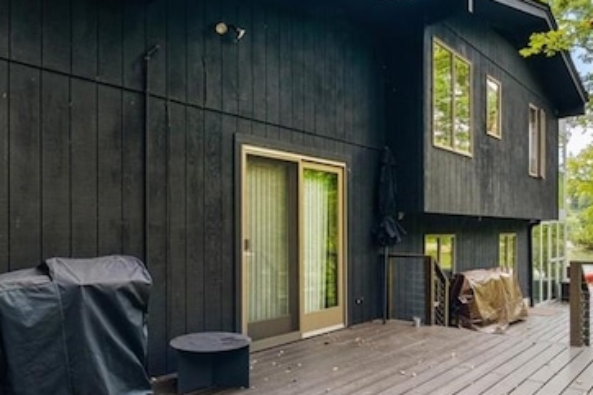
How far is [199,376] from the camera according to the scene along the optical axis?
359 centimetres

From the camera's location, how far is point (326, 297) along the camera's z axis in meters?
5.82

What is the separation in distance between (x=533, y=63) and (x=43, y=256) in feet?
32.7

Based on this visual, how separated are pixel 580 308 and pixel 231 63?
4.30 meters

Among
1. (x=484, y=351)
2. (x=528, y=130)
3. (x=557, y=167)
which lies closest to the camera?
(x=484, y=351)

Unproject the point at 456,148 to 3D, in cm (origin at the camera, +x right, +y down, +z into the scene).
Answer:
(233, -70, 756)

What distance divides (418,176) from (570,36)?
2278mm

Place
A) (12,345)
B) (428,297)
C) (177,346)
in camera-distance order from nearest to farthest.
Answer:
(12,345)
(177,346)
(428,297)

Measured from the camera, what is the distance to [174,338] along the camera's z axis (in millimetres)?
3960

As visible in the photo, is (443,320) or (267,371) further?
(443,320)

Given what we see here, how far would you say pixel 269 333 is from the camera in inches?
197

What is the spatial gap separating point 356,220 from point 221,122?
7.73ft

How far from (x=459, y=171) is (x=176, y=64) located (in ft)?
16.0

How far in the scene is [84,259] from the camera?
10.4ft

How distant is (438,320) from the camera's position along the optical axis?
6.78 metres

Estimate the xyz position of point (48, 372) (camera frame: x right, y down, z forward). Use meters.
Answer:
(-1.35, 0.95, 2.60)

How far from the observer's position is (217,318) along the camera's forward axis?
4431 millimetres

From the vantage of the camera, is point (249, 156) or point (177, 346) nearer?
point (177, 346)

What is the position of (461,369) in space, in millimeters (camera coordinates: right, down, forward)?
(1410, 1484, 4272)

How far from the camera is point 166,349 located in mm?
3956

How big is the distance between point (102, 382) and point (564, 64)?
10.3 metres

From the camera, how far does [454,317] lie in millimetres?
7403

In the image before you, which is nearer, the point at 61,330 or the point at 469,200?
the point at 61,330
